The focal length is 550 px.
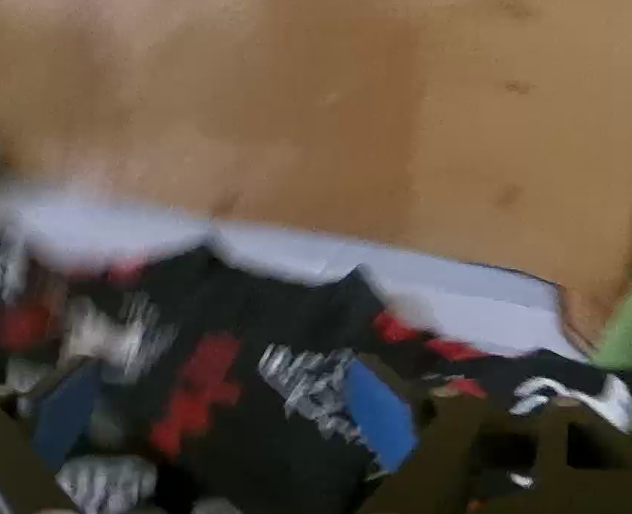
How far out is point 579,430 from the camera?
0.08 m

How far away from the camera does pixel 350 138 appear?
17.00 inches

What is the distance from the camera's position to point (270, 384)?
263mm

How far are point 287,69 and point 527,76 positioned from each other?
0.19 m

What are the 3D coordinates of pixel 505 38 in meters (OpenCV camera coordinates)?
(0.141, -0.153, 0.363)

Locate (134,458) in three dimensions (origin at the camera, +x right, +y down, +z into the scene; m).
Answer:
(-0.077, 0.090, 0.224)

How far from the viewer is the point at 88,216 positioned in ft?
1.59

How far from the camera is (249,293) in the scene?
325 mm

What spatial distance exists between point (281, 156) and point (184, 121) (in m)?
0.10

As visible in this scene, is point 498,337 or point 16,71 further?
point 16,71

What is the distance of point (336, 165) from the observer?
1.459ft

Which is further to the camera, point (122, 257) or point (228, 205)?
point (228, 205)

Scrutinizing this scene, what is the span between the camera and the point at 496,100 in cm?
38.3

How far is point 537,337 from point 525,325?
15 millimetres

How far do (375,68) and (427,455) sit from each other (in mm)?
371

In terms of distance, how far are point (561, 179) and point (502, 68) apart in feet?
0.30

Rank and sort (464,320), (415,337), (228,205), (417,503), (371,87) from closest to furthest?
(417,503) < (415,337) < (464,320) < (371,87) < (228,205)

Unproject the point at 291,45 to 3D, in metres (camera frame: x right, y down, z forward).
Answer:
(-0.016, -0.165, 0.415)

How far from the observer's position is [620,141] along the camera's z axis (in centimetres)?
35.8

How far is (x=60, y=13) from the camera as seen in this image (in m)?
0.46

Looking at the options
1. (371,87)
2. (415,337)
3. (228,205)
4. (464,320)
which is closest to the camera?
(415,337)

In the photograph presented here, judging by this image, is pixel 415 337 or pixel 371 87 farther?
pixel 371 87

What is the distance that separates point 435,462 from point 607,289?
375 mm
